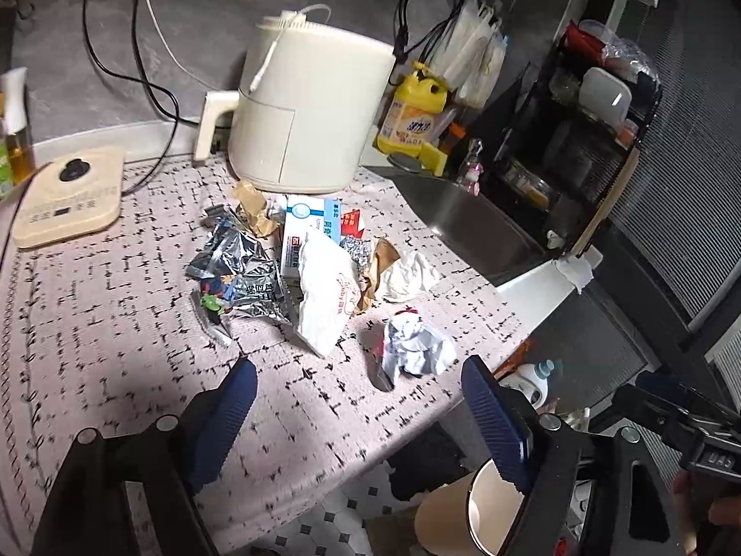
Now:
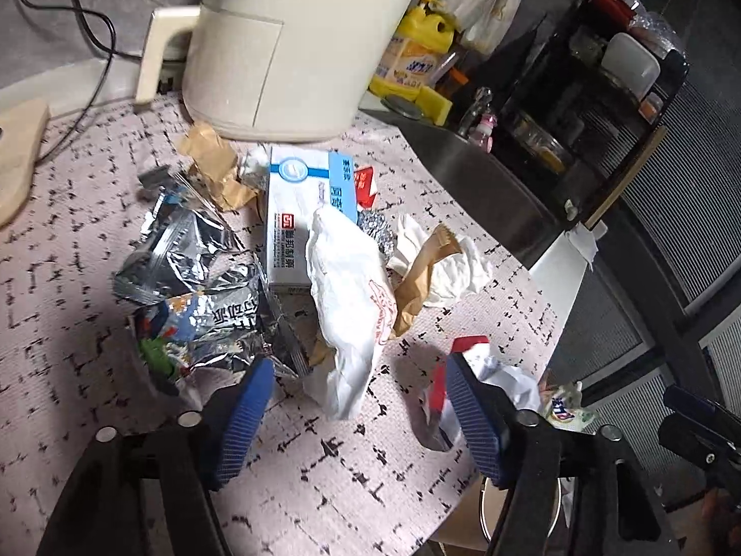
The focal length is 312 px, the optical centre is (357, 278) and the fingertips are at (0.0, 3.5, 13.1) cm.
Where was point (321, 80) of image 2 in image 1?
[325, 149]
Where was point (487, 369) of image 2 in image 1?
[415, 332]
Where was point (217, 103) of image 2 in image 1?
[253, 165]
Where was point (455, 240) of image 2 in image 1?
[395, 249]
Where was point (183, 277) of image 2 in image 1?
[231, 267]
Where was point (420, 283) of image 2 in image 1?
[371, 276]
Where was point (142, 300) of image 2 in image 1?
[205, 276]
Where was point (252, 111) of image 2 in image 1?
[277, 172]
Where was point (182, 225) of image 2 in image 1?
[232, 238]
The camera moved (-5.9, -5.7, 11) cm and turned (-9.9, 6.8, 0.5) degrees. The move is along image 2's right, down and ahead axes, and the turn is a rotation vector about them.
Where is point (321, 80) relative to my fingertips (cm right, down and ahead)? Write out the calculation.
Match in image 1: (325, 149)
Lens distortion: too large to triangulate
Estimated depth ~ 25.6 cm
Right of the camera ~ -3.5 cm
Down from the camera ~ -19.1 cm
From the fingertips = (right, down, depth) - fingertips = (-3.5, -19.1, 25.6) - (0.0, 3.5, 13.1) = (-3.5, -22.6, 12.5) cm
If I closed now, would that point be between the fingertips? no
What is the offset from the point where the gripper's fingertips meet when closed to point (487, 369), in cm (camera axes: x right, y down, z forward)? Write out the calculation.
Match in image 1: (415, 332)
Lens distortion: too large to triangulate
Estimated depth ~ 16.6 cm
Right of the camera ~ 7.7 cm
Down from the camera ~ 5.4 cm
From the fingertips = (right, down, depth) - fingertips = (7.7, 5.4, 16.6) - (0.0, 3.5, 13.1) = (7.7, 1.9, 3.5) cm
If I closed now, would that point be between the fingertips? no
